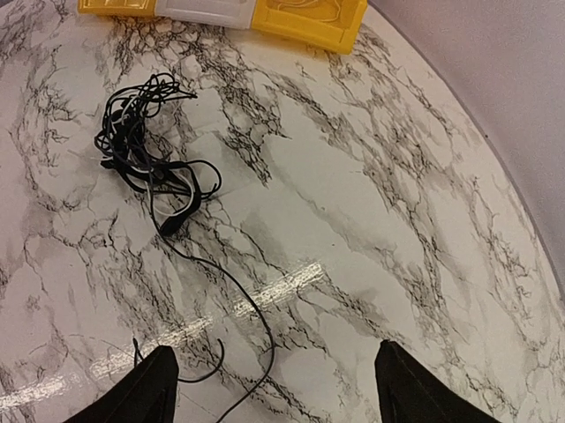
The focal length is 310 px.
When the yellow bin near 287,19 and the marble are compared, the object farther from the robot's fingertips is the yellow bin.
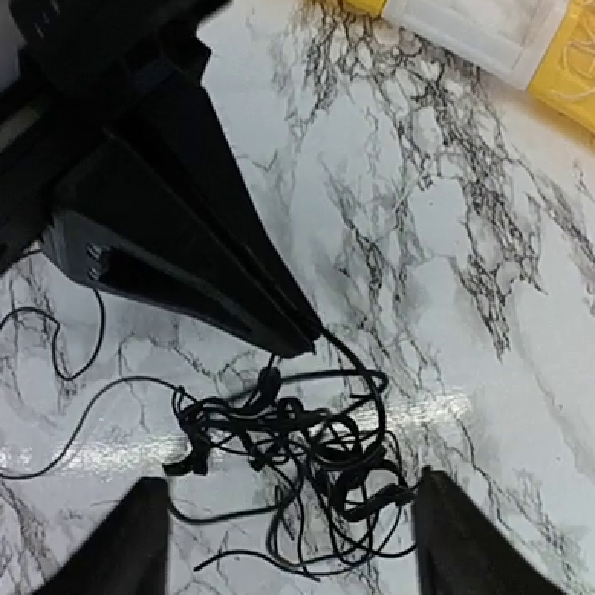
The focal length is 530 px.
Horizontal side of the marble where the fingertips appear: left
